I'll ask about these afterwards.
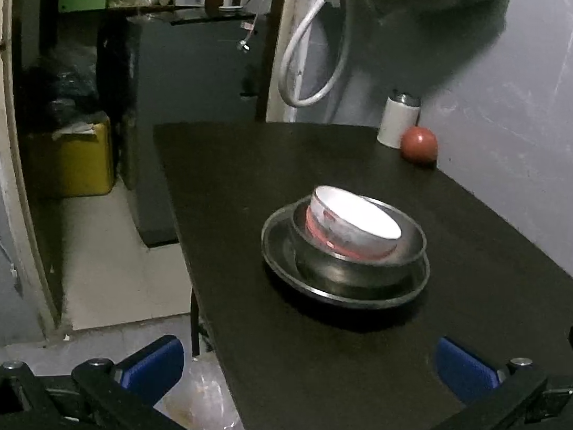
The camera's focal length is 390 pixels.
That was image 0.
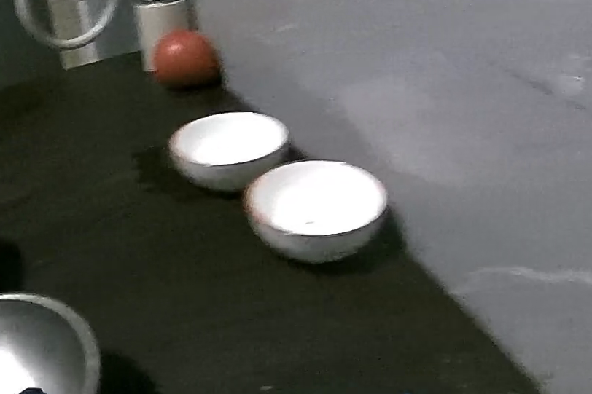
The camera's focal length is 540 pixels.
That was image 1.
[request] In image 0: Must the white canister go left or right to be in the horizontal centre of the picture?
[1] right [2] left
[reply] [2] left
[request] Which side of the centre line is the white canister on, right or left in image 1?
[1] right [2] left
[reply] [2] left
